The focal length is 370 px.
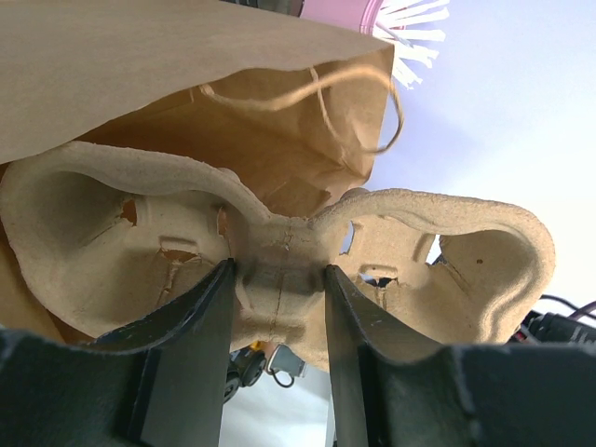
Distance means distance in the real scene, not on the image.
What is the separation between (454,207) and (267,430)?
154.7 cm

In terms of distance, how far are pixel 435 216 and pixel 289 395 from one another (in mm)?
1309

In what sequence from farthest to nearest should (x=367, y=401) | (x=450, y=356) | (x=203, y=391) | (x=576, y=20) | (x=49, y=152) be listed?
(x=576, y=20)
(x=49, y=152)
(x=203, y=391)
(x=367, y=401)
(x=450, y=356)

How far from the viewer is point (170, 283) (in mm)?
175

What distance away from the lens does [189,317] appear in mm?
87

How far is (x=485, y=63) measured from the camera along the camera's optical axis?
0.608 meters

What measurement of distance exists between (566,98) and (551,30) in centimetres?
10.4

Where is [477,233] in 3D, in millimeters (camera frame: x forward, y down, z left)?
(163, 3, -81)

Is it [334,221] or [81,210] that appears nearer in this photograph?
[334,221]

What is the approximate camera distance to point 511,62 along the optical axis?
0.586m

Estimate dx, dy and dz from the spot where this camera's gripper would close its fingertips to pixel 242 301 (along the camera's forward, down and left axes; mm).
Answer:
(6, 14, 17)

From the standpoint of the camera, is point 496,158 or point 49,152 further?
point 496,158

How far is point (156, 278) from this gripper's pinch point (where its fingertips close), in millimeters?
67

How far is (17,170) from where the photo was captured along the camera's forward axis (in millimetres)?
122

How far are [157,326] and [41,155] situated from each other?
83 millimetres

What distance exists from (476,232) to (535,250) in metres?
0.029

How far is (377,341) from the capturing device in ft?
0.235

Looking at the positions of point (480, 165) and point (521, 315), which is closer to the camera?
point (521, 315)

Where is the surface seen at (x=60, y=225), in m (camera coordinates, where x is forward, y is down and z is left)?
(0.146, 0.000, 0.096)

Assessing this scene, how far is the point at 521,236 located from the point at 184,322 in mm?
122

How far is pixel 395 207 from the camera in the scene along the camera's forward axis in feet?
0.420

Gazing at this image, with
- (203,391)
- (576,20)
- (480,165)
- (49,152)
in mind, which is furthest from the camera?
(480,165)

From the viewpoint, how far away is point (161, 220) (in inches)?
6.48

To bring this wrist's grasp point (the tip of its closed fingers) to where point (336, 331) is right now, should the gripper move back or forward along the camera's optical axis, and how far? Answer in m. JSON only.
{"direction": "back", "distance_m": 0.057}

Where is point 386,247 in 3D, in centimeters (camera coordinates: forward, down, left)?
(17.0, 1.0, -4.2)

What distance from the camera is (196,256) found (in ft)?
0.589

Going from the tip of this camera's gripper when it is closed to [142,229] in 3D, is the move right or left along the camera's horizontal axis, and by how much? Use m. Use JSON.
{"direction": "left", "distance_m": 0.066}
